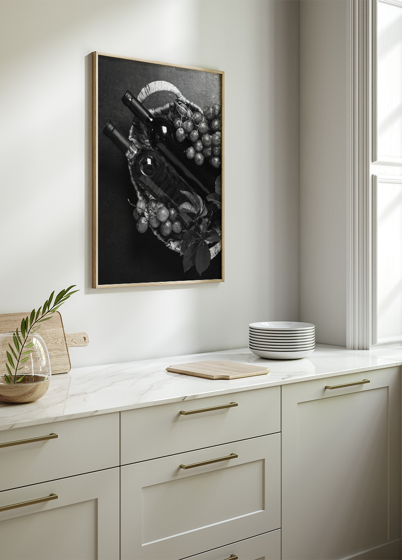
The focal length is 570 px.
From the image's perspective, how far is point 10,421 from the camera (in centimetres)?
147

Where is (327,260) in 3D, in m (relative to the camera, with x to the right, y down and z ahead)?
(0.60, -0.09, 2.71)

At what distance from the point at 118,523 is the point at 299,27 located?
238cm

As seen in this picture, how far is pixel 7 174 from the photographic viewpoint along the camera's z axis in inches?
79.3

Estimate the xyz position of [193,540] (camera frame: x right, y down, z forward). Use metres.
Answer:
(-0.02, 0.82, 1.80)

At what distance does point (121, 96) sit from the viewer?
7.38ft

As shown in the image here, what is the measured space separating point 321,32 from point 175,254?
1286mm

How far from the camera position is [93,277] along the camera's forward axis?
7.24 feet

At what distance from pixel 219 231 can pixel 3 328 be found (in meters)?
1.03

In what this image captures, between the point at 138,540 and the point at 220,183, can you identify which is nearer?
the point at 138,540

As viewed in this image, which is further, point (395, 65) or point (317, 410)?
point (395, 65)

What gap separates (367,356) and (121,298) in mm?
1057

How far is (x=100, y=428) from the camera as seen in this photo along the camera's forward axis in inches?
63.4

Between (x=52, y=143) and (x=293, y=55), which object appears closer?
(x=52, y=143)

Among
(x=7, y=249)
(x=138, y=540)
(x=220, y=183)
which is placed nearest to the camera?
(x=138, y=540)

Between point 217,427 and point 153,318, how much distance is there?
2.21ft

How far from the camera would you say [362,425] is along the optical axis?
2252 mm

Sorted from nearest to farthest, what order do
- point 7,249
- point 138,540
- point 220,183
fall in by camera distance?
1. point 138,540
2. point 7,249
3. point 220,183

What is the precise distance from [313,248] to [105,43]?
4.33 ft

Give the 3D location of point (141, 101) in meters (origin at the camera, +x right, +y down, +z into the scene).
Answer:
(-0.24, -0.72, 2.30)

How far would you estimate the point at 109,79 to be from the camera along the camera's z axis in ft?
7.27

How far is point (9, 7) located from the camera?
78.7 inches

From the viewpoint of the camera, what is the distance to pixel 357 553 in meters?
2.27
